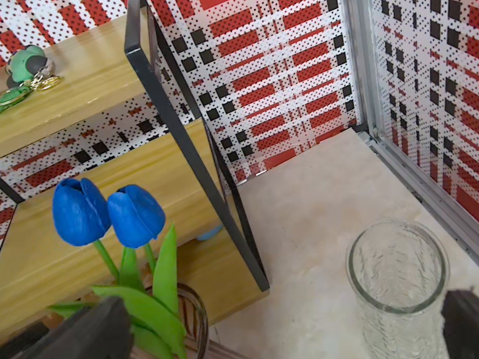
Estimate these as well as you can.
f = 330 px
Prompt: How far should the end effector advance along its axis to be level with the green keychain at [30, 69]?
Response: 239 mm

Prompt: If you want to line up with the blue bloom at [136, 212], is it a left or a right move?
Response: Left

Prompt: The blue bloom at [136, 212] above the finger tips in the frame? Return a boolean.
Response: True

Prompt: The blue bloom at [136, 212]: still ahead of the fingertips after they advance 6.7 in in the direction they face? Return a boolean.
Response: False

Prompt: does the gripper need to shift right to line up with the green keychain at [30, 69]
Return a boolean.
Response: False

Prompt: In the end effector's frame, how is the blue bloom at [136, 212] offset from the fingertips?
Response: 106 mm to the left / 67 mm down / 125 mm forward

